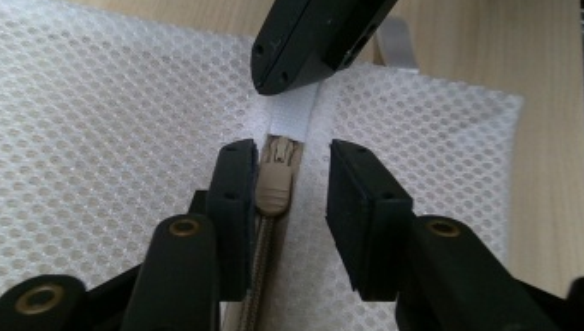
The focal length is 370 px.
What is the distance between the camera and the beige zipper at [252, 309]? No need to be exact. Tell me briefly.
The depth is 4 in.
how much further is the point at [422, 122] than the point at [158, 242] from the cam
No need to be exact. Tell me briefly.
That's about 3 in.
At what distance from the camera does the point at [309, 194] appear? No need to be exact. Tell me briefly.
Somewhere near 5 in.
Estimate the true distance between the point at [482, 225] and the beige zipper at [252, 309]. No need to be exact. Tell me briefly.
Roughly 3 in in a straight line.
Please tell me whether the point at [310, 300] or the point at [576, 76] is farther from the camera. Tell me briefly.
The point at [576, 76] is the more distant one.
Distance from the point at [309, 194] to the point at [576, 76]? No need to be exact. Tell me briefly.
About 5 in apart.
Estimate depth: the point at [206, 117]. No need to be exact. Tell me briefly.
About 5 in from the camera.
